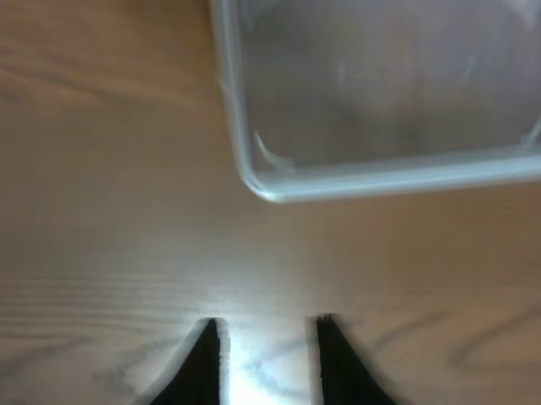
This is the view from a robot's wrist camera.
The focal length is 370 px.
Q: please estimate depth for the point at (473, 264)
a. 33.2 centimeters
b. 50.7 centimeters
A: a
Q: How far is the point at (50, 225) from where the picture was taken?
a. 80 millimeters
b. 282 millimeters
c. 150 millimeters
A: b
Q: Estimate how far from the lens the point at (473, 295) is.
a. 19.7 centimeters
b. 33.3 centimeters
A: b
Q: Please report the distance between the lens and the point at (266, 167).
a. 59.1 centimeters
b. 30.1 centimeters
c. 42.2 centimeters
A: b
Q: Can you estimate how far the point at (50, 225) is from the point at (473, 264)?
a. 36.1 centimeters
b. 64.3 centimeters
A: a
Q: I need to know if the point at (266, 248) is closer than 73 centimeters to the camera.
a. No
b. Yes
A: b
